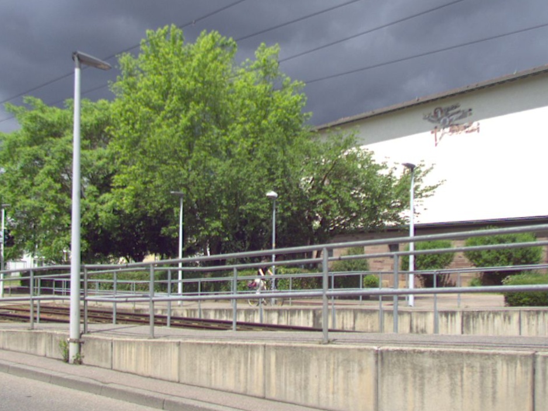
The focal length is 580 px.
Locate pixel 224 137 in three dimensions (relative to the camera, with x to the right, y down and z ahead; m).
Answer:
(-2.29, -3.00, 26.94)

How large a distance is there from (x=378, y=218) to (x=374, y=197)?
84 centimetres

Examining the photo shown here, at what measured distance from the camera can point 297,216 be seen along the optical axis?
24417mm

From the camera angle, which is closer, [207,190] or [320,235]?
[207,190]

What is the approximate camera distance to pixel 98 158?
97.2 ft

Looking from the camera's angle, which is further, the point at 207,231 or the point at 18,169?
the point at 18,169

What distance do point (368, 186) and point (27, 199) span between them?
16.3 metres

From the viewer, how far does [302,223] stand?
2538 centimetres

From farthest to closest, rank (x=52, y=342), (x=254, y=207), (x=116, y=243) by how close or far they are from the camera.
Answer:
(x=116, y=243)
(x=254, y=207)
(x=52, y=342)

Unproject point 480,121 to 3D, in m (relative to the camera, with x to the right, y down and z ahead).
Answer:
(14.54, -5.67, 43.80)

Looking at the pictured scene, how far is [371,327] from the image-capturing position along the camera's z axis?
14716 millimetres

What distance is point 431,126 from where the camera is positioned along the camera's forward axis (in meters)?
46.8

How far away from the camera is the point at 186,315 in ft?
60.4

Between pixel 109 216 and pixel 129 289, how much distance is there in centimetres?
457

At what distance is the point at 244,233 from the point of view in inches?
1063

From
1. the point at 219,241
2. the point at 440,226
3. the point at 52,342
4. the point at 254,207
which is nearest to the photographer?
the point at 52,342

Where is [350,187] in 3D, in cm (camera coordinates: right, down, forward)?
(285, -66, 2286)

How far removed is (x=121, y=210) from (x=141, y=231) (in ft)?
24.5

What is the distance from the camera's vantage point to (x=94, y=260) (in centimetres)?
3267

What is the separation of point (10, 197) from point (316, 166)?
16169 mm

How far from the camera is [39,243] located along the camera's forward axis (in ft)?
90.9

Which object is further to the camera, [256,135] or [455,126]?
[455,126]

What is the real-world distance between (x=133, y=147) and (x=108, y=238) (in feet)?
21.4
